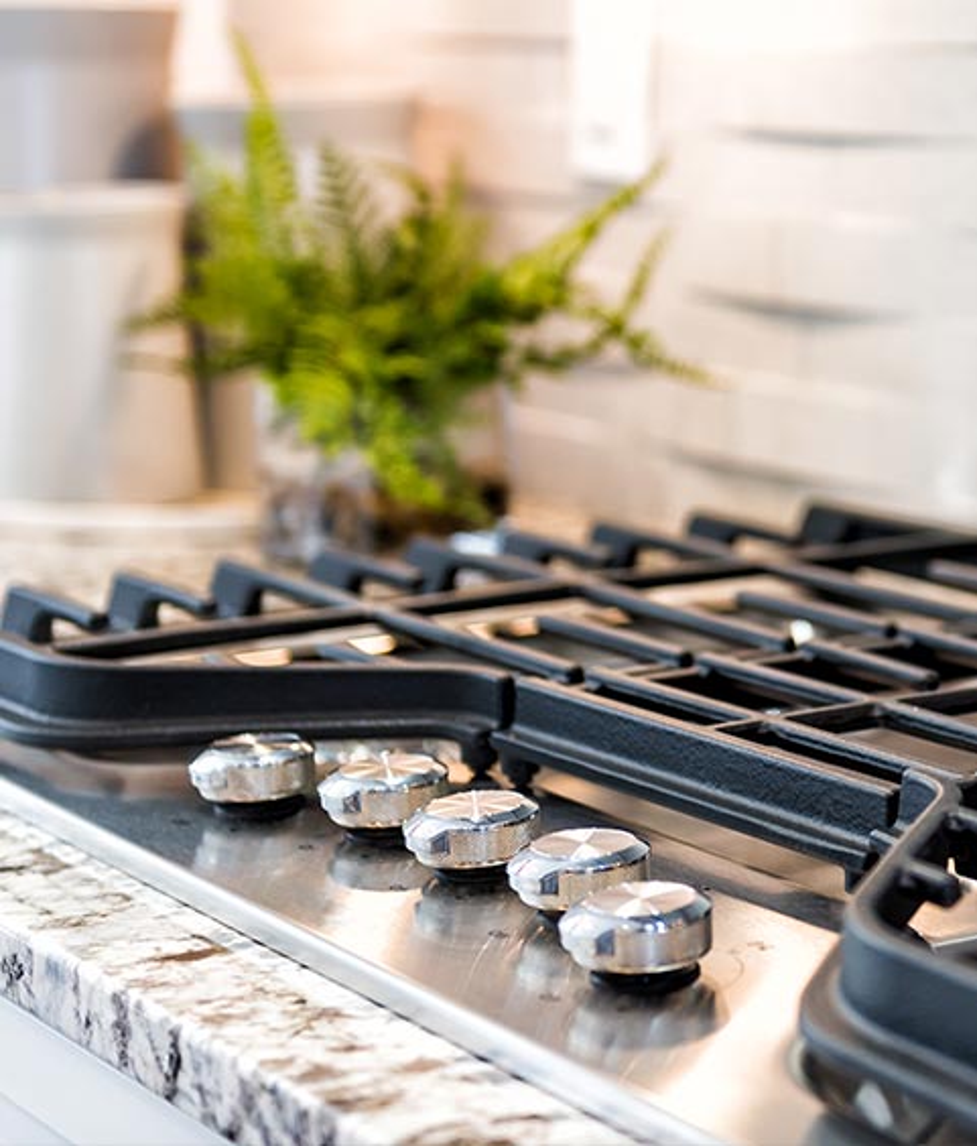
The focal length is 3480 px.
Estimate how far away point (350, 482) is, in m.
1.727
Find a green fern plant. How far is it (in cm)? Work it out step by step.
Location: (388, 303)
Opposite edges: (193, 255), (701, 376)
Span in pixels = √((701 - 193)² + (376 - 255)²) = 522 px
Actual span ≈ 25.9 cm
Depth = focal length · actual span / span in pixels = 3480 · 25.9 / 522 = 172.7 cm
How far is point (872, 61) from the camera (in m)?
1.660
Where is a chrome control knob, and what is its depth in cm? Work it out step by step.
Location: (640, 933)
Opposite edges: (561, 937), (711, 931)
Span in pixels = √((711 - 561)² + (937 - 931)²) = 150 px
Actual span ≈ 4.5 cm
Depth = focal length · actual span / span in pixels = 3480 · 4.5 / 150 = 104.4 cm
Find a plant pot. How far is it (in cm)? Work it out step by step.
Location: (338, 498)
Opposite edges: (261, 478), (482, 525)
Span in pixels = √((482 - 261)² + (525 - 478)²) = 226 px
Actual span ≈ 11.3 cm
Depth = focal length · actual span / span in pixels = 3480 · 11.3 / 226 = 174.0 cm
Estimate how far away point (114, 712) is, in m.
1.268
